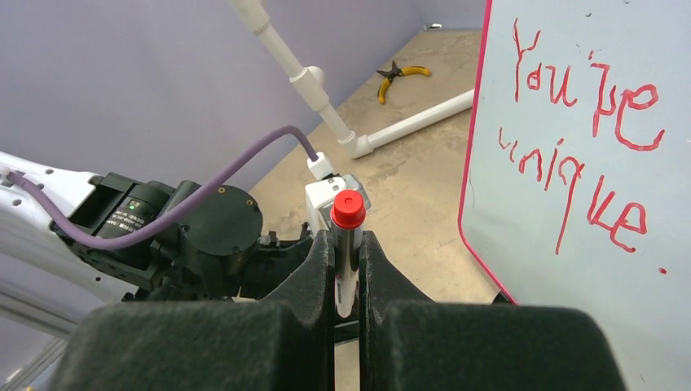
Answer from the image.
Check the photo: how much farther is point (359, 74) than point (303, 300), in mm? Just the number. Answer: 769
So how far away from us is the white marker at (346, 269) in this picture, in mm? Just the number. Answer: 107
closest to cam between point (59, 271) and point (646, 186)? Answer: point (646, 186)
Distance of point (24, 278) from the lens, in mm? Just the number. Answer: 636
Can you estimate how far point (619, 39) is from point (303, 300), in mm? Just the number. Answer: 216
